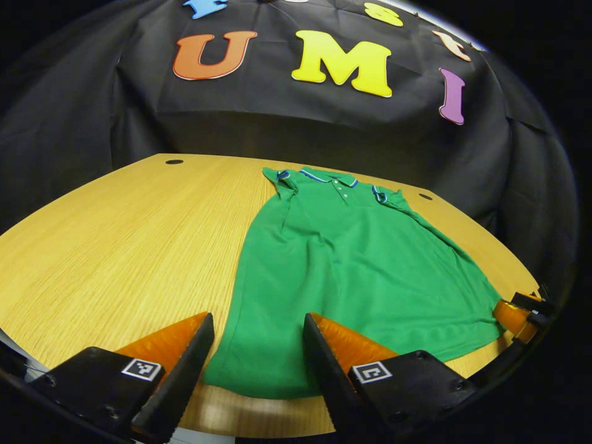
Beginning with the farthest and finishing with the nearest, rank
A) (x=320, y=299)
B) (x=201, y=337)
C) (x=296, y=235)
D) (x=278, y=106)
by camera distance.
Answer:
(x=278, y=106) > (x=296, y=235) > (x=320, y=299) > (x=201, y=337)

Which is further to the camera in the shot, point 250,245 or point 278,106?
point 278,106

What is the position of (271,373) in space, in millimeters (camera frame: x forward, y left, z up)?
(95, 11, -115)

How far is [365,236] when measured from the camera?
27.5 cm

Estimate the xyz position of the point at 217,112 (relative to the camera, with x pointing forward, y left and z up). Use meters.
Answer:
(0.505, 0.234, 0.402)

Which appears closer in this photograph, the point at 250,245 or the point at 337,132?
the point at 250,245

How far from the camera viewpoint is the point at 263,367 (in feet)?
0.32

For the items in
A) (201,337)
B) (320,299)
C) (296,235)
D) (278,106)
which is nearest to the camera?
(201,337)

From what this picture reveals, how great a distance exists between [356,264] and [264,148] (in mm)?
528

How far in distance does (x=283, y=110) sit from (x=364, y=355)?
656 mm

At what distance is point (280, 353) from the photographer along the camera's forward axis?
112mm

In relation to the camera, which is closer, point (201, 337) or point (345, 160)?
point (201, 337)

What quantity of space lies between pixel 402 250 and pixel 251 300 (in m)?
0.23

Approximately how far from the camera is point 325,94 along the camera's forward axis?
50.1cm

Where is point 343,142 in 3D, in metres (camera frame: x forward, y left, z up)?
(0.601, -0.166, 0.300)

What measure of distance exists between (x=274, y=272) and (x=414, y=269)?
0.19m

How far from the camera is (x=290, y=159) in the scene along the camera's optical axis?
2.050ft

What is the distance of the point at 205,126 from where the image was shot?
52.7 cm

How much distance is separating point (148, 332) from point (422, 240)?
0.39m

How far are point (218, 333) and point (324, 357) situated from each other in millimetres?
82

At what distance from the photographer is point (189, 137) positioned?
0.54 meters

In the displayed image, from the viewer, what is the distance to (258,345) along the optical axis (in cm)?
11.5

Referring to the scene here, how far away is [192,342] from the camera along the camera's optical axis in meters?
0.08
